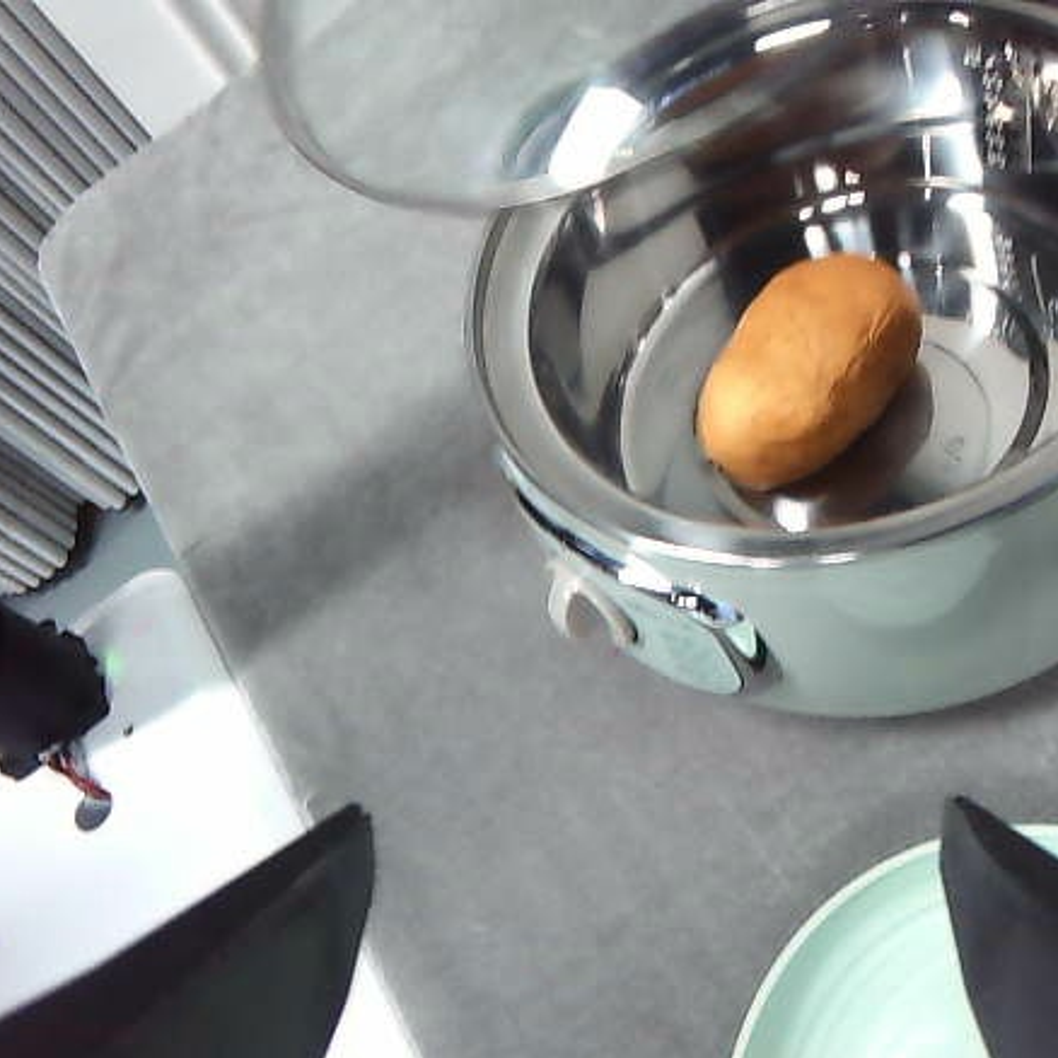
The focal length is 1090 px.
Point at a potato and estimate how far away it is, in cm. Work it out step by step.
Location: (820, 351)
Opposite edges: (729, 474), (887, 263)
Size in pixels = sqrt((887 - 729)^2 + (474 - 263)^2) = 264 px
True size: about 9.0 cm
Distance = focal length * true size / size in pixels = 1090 * 9.0 / 264 = 37.2 cm
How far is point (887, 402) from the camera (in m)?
0.395
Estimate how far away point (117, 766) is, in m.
0.503
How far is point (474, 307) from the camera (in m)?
0.380
